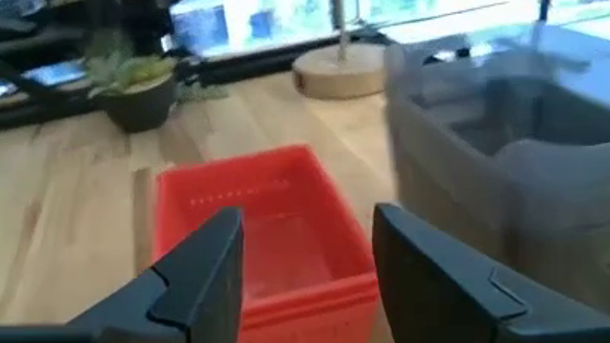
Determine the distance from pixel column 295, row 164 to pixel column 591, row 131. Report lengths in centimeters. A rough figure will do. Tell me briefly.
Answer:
~22 centimetres
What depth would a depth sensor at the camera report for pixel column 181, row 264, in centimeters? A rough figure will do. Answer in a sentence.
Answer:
I'd say 7 centimetres.
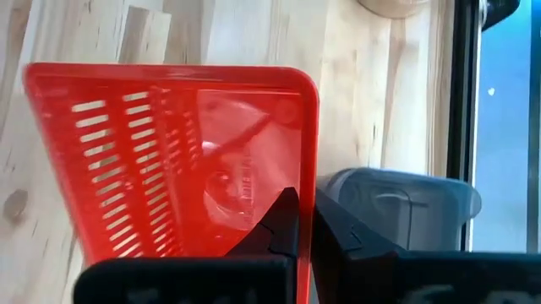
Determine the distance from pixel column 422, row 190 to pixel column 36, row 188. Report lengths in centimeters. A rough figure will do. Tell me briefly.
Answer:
~42 centimetres
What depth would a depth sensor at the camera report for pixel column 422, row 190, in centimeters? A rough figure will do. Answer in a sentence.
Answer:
I'd say 34 centimetres.
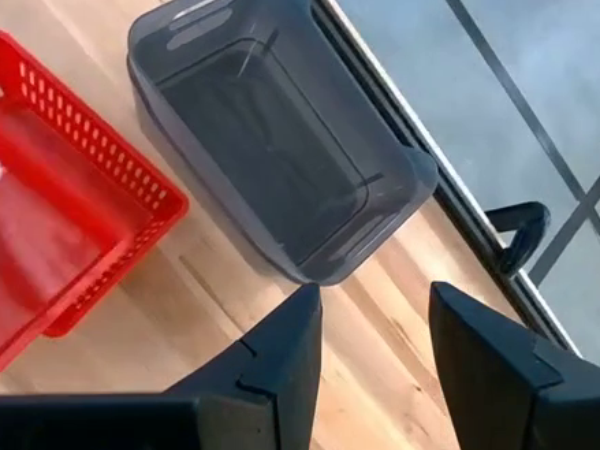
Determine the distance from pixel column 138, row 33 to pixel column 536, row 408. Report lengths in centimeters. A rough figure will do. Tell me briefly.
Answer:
~29 centimetres
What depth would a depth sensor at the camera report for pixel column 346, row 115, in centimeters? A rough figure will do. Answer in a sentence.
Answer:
I'd say 38 centimetres.
